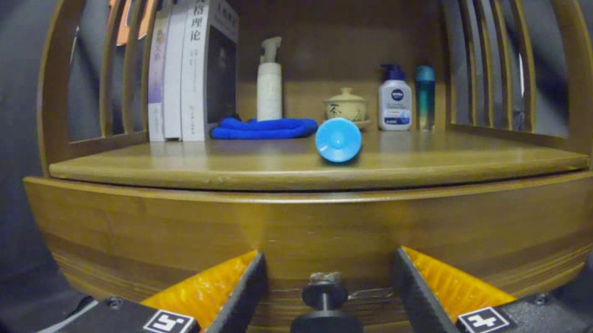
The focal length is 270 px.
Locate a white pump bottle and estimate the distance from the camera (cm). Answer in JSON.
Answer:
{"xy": [269, 83], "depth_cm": 43.9}

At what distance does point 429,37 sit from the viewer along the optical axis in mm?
445

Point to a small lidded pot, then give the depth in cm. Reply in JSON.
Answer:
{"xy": [346, 105], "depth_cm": 41.4}

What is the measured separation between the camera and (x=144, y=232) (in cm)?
15.5

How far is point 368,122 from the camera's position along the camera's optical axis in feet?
1.404

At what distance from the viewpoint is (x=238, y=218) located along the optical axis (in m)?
0.147

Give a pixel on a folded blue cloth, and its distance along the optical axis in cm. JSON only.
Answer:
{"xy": [263, 129], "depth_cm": 36.3}

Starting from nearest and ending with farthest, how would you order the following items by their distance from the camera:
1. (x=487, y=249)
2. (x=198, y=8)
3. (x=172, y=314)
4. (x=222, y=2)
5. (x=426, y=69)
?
1. (x=172, y=314)
2. (x=487, y=249)
3. (x=198, y=8)
4. (x=222, y=2)
5. (x=426, y=69)

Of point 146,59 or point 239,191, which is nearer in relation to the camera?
point 239,191

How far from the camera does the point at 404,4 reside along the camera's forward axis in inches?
17.08

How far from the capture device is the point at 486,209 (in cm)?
13.6

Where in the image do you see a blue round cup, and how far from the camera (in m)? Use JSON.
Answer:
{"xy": [338, 140], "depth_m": 0.176}

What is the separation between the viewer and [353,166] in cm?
17.0

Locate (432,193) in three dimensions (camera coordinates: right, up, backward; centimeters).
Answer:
(7.8, -1.9, -14.1)

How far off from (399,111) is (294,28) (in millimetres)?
277

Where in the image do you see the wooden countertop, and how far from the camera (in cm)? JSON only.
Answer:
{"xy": [456, 162], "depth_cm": 16.3}

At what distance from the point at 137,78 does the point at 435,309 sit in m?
0.432

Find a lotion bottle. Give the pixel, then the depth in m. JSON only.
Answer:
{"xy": [394, 99], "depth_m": 0.441}

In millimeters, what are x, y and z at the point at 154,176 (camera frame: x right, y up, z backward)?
(-97, -9, -166)

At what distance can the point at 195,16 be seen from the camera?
0.315 metres

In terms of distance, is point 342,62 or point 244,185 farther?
point 342,62

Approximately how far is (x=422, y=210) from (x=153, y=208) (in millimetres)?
161

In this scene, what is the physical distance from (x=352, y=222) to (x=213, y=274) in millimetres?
81
